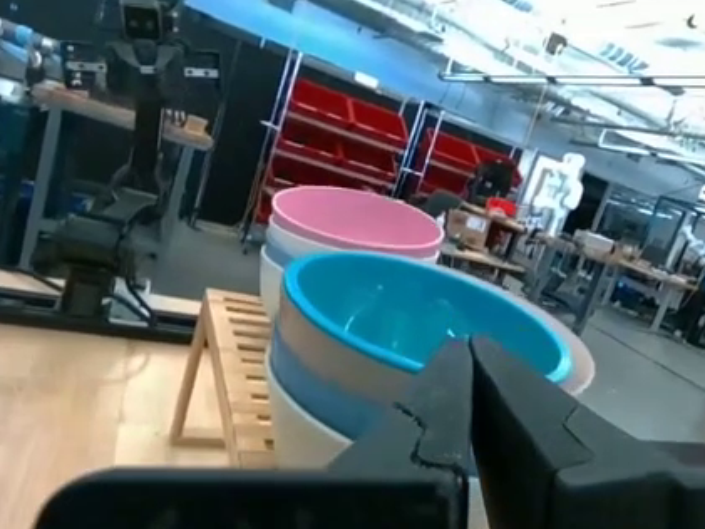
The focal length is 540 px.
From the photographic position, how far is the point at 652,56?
4628mm

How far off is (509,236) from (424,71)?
7.350 ft

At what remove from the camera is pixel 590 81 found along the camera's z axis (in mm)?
4879

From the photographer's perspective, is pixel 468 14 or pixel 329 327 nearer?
pixel 329 327

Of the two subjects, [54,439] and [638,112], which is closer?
[54,439]

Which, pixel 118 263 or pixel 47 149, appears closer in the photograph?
pixel 118 263

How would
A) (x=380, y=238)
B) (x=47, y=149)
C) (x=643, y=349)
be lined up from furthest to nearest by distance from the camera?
(x=643, y=349) > (x=47, y=149) > (x=380, y=238)

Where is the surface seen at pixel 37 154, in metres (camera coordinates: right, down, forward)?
(-1.470, -0.517, 2.707)

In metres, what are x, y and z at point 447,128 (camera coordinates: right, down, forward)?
(0.899, -1.272, 4.982)

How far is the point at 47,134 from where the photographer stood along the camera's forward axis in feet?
8.534

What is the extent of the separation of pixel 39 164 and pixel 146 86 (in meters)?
2.311

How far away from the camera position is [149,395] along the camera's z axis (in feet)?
2.145

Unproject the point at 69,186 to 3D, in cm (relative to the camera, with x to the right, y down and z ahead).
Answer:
(-142.3, -39.6, 290.4)

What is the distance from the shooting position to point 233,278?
12.182 feet

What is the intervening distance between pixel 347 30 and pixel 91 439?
513.0cm

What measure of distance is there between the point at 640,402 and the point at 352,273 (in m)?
4.114

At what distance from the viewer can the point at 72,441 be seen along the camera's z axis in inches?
21.38

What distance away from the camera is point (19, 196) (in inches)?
107.68

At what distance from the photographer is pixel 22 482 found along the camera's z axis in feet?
1.567

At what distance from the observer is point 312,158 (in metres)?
4.642

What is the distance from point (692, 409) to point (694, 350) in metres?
1.821

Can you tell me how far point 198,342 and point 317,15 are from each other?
5.099m

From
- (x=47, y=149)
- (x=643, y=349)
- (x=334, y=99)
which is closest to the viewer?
(x=47, y=149)
